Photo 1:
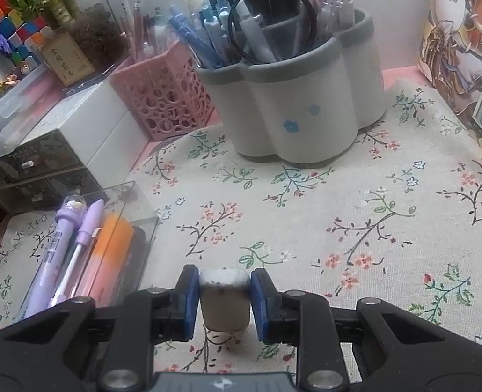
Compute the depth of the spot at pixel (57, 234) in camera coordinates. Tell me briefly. Around 22.6 cm.
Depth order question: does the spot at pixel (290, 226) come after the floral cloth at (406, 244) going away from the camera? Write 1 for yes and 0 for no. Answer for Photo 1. 1
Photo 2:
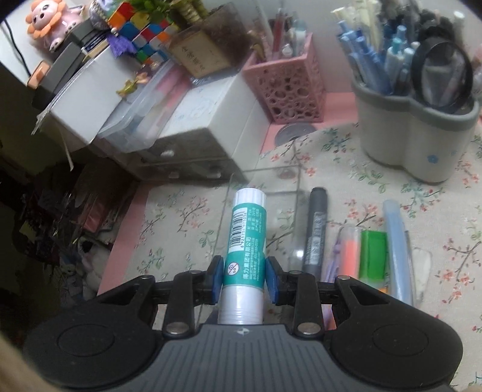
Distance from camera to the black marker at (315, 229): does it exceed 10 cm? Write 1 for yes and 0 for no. 1
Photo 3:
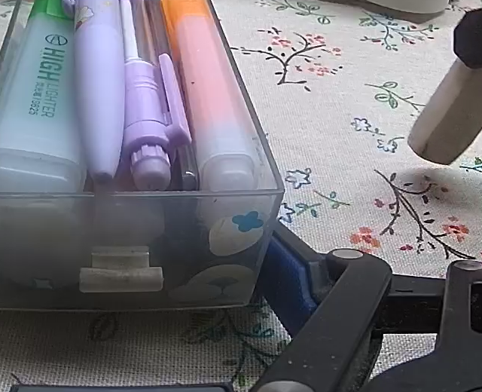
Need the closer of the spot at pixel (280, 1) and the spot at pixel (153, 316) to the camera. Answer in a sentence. It's the spot at pixel (153, 316).
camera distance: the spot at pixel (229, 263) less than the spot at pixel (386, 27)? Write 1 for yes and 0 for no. 1
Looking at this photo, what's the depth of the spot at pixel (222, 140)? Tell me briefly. Estimated at 13.5 cm.
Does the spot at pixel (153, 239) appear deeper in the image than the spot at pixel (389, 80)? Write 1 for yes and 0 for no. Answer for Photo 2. 1
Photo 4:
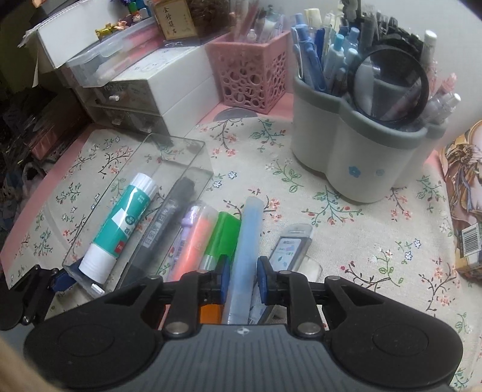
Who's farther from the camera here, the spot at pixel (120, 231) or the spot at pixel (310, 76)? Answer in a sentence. I'd go with the spot at pixel (120, 231).
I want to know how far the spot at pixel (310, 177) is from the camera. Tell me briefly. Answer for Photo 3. About 19.8 cm from the camera.
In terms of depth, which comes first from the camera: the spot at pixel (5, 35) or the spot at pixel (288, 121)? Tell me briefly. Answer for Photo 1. Looks like the spot at pixel (288, 121).
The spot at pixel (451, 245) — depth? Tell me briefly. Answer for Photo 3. About 18.2 cm from the camera.
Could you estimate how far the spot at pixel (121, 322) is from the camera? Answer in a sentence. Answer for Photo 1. The camera is 7.6 cm from the spot at pixel (121, 322).
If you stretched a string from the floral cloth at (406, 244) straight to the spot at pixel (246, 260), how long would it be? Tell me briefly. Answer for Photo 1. About 10.5 cm.
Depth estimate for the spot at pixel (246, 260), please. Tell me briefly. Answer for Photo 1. Estimated at 23.2 cm.
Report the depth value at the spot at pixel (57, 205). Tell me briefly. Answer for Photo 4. 23.8 cm from the camera.
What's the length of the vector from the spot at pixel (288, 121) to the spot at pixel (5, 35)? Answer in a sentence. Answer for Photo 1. The distance is about 35.5 cm.
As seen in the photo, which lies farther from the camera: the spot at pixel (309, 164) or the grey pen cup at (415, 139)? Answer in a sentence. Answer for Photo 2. The spot at pixel (309, 164) is further away.
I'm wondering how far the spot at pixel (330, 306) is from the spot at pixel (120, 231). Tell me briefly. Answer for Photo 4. approx 17.8 cm
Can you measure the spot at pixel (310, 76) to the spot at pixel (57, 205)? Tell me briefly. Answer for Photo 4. Best guess: 34.2 cm.
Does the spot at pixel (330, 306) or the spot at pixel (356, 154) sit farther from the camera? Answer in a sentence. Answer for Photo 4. The spot at pixel (356, 154) is further.
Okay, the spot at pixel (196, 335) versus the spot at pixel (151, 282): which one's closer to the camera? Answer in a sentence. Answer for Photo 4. I'd say the spot at pixel (196, 335).
